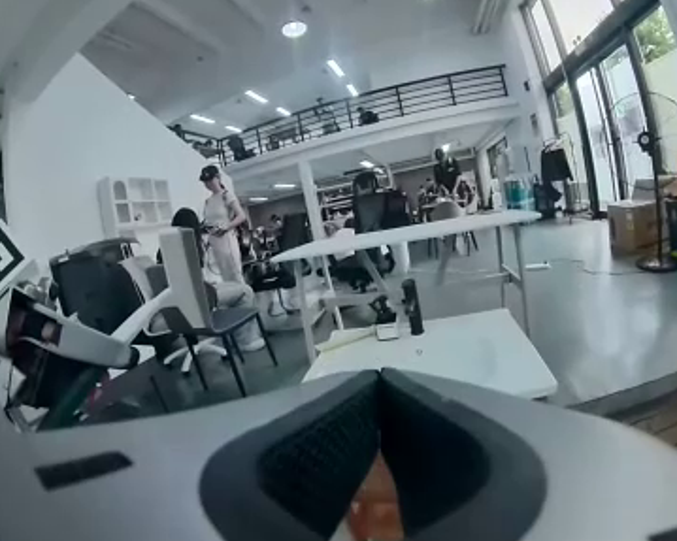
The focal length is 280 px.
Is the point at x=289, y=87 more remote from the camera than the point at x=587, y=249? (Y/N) Y
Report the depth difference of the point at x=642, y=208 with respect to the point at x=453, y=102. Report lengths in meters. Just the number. -3.58
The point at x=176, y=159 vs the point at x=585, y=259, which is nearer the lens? point at x=585, y=259
